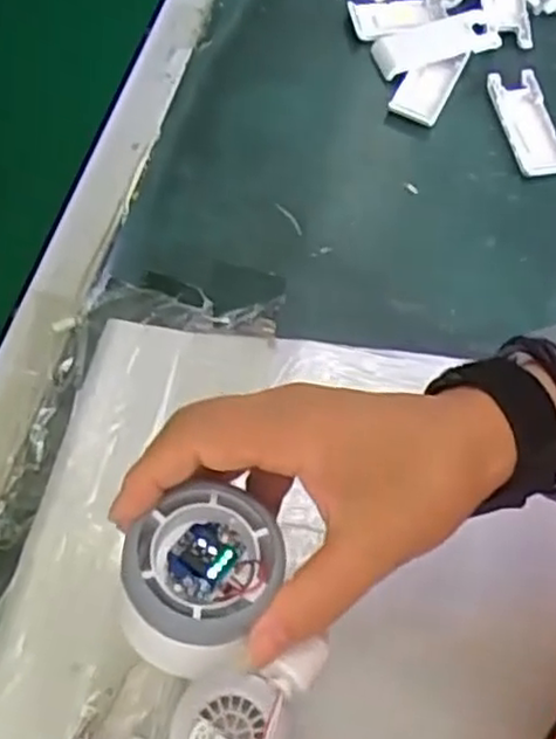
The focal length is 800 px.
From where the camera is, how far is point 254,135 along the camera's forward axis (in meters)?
0.620

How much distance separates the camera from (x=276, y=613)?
0.931ft

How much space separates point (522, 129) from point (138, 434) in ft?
1.296

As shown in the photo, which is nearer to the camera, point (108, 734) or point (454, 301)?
point (108, 734)

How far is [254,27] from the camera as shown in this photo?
65.7 cm

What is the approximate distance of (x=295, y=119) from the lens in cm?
63.2

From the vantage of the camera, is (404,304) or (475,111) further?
(475,111)

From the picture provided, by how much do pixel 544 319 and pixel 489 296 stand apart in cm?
4.2

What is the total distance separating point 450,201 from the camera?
0.609m

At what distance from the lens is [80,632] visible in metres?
0.456

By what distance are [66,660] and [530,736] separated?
26.2cm

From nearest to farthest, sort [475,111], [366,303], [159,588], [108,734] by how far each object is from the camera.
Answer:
1. [159,588]
2. [108,734]
3. [366,303]
4. [475,111]

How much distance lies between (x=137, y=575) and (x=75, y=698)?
0.654 ft

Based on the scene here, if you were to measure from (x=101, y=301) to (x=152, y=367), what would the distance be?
6.3cm

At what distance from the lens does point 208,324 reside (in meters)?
0.552

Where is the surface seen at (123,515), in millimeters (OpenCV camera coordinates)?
(-56, 52, 295)

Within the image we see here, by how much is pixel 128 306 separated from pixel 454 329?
231 mm

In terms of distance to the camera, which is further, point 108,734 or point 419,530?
point 108,734

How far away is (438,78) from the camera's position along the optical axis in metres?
0.655

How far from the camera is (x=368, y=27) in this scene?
670 mm

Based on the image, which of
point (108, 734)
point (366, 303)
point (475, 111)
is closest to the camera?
point (108, 734)

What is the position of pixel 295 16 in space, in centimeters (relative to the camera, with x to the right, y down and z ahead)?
(1.5, -30.8, 67.4)

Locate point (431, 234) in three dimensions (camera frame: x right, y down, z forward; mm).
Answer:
(116, -103, 600)
